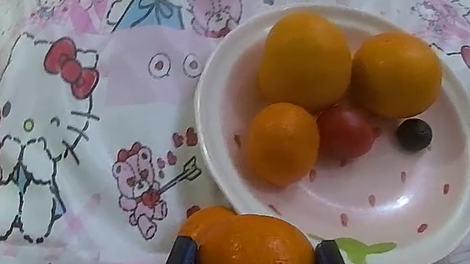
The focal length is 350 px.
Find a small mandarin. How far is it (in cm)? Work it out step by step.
Pixel: (281, 142)
Edges: (268, 184), (293, 104)
Apparent span = sqrt((293 - 268)^2 + (184 - 104)^2) = 84 px
Actual span: about 4.4 cm
Depth = focal length * actual span / apparent span = 350 * 4.4 / 84 = 18.3 cm
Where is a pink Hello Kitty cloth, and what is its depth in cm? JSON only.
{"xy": [38, 137], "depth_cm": 17.4}
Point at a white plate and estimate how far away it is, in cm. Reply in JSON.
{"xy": [434, 244], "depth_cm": 17.4}
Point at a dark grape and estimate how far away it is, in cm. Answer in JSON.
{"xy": [415, 134], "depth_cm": 22.0}
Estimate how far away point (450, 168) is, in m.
0.213
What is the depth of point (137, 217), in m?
0.180
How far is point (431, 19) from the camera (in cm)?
26.8
